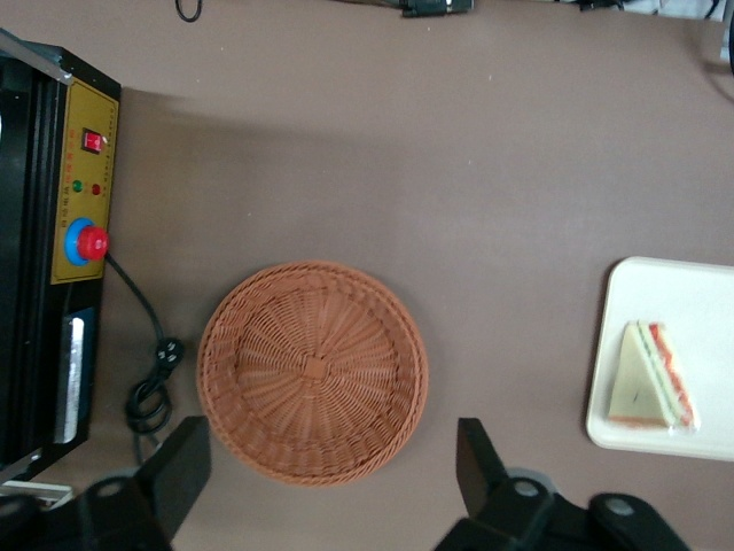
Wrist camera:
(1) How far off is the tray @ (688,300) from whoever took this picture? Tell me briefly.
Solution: The camera is separated from the tray @ (688,300) by 60.6 cm.
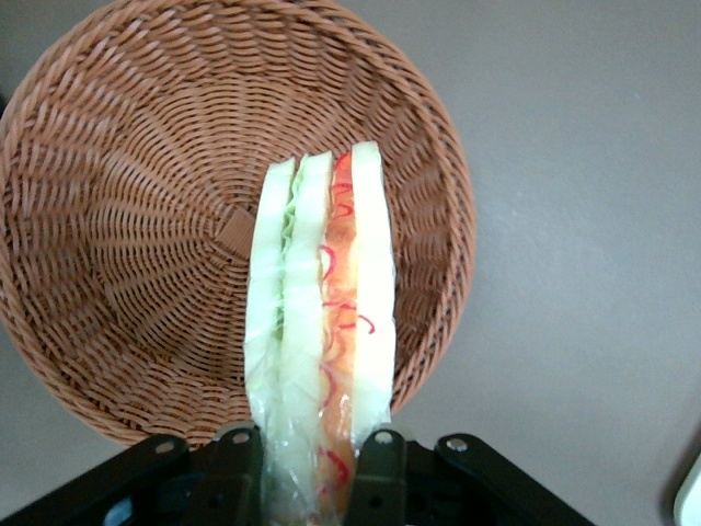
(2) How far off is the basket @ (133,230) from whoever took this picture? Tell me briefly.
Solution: The camera is separated from the basket @ (133,230) by 28.8 cm.
